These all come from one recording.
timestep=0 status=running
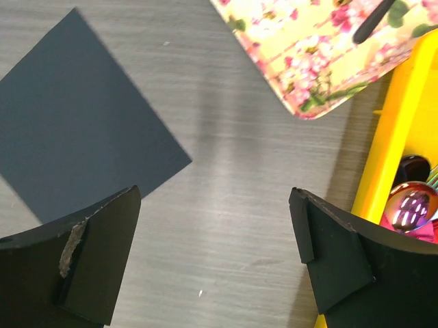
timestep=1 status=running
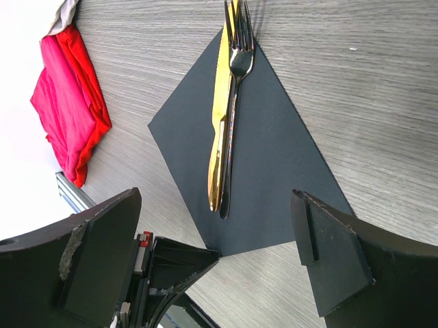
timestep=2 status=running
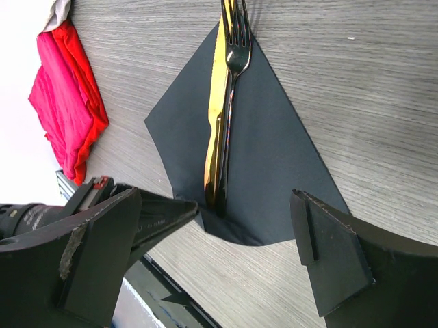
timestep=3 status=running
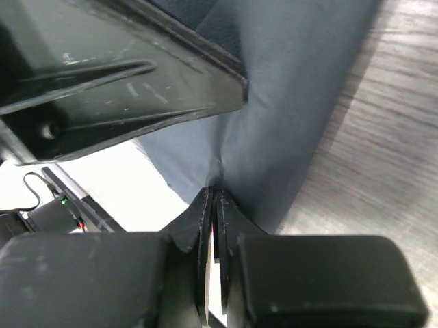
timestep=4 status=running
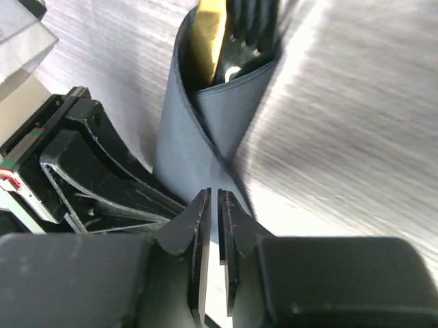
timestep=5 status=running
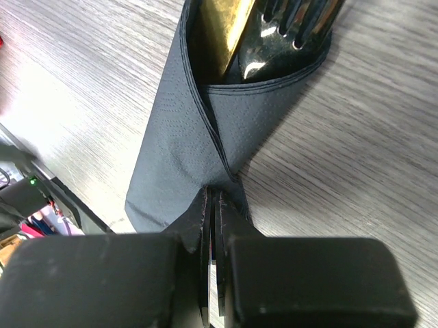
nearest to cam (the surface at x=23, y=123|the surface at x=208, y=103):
surface at x=208, y=103
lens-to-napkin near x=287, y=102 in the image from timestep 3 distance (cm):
9.9
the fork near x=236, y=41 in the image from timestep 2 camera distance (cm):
21.7
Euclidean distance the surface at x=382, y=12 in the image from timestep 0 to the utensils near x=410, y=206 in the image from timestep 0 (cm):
17.4
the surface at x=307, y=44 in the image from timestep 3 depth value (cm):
8.5
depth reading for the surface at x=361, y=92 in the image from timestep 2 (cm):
16.8
